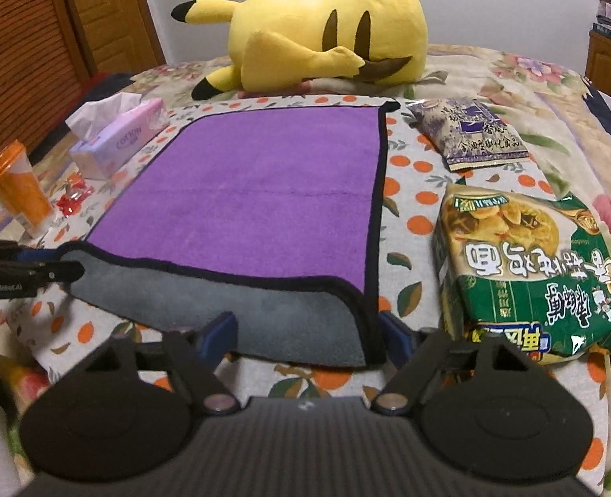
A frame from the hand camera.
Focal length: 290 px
In this picture, how far from the camera is the purple snack bag near (468, 133)?
about 25.6 cm

Does the camera see the green noodle pack near (532, 268) from a shorter distance than pixel (69, 275)?
yes

checking depth order, pixel (203, 90) or pixel (163, 73) nearer the camera?
pixel (203, 90)

